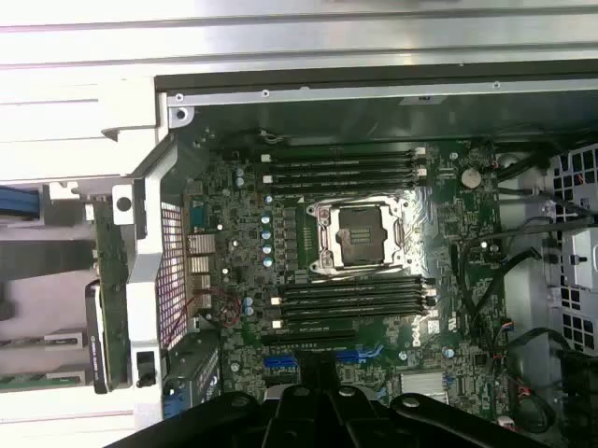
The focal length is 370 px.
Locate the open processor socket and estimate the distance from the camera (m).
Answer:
(360,233), 0.359 m

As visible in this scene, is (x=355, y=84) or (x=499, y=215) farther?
(x=499, y=215)

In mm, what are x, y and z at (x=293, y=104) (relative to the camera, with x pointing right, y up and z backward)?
(-3, 75, -220)

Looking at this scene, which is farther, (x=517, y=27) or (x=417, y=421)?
(x=517, y=27)

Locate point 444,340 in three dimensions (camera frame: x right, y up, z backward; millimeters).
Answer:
(144, -111, -361)

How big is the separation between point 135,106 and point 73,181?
0.085 metres

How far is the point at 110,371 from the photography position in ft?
0.975

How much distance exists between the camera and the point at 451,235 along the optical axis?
0.364m

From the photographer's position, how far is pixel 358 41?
0.390m

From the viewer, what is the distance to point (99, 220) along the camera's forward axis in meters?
0.297

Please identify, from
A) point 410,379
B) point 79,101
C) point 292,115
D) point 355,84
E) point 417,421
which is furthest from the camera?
point 79,101

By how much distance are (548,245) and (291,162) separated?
0.275 metres

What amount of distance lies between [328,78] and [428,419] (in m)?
0.183

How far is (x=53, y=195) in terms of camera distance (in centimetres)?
25.1

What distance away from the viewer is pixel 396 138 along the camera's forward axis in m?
0.356

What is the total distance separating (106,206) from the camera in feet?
1.012

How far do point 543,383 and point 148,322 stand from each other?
0.389 m

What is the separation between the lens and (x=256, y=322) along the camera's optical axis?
0.358 metres
